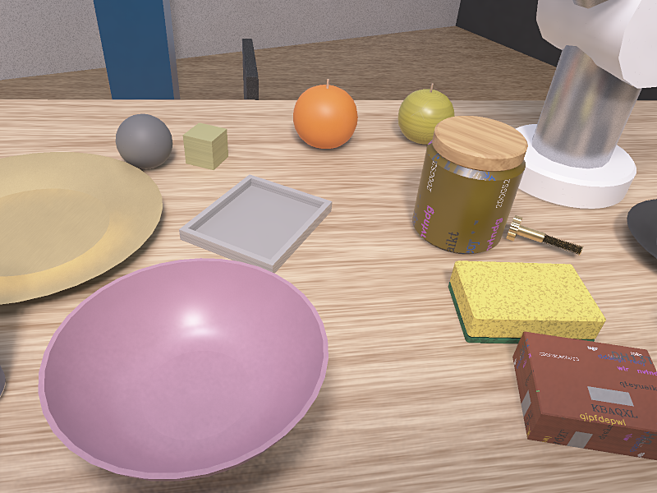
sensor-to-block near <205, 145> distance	55.4 cm
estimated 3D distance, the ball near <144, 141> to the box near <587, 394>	44.5 cm
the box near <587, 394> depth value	32.9 cm
